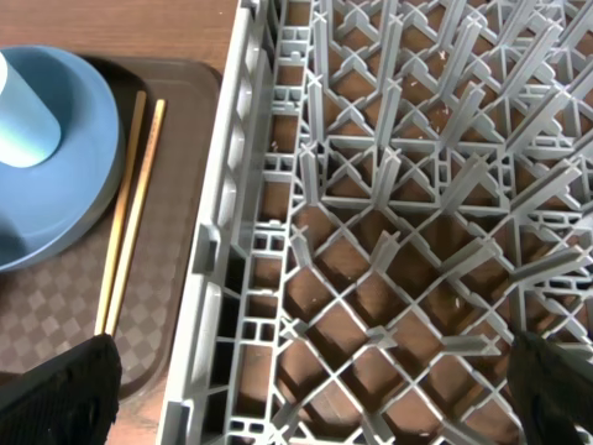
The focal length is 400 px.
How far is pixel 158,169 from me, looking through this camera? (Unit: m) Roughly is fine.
That's 0.35 metres.
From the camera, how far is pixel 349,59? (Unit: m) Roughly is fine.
Approximately 0.35 metres.
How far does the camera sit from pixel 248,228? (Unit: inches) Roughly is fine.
About 12 inches from the camera.
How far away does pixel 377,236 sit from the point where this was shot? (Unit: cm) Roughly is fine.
Around 32 centimetres.
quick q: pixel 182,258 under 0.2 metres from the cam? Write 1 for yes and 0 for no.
0
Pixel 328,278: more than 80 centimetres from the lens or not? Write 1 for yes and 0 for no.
0
